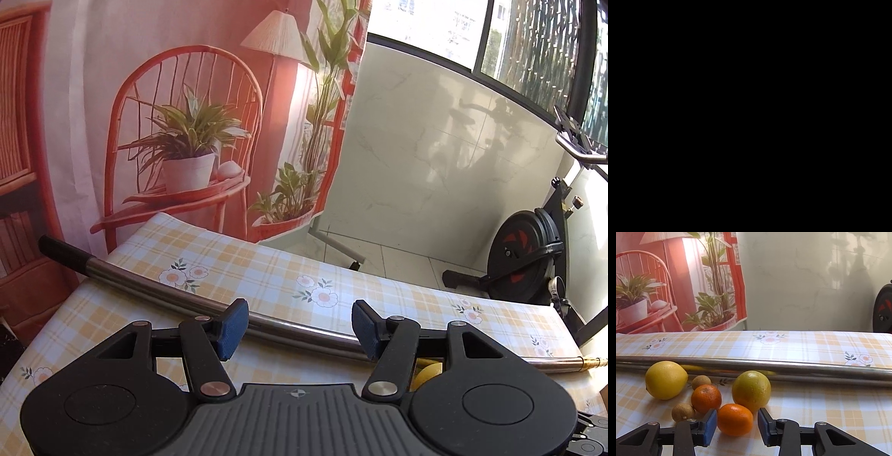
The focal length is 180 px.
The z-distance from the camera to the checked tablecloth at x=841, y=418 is 17.7 cm.
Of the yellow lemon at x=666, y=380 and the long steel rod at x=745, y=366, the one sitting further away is the long steel rod.
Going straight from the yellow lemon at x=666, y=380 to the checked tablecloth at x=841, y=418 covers 22.3 cm.
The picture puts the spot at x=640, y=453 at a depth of 4.9 cm.
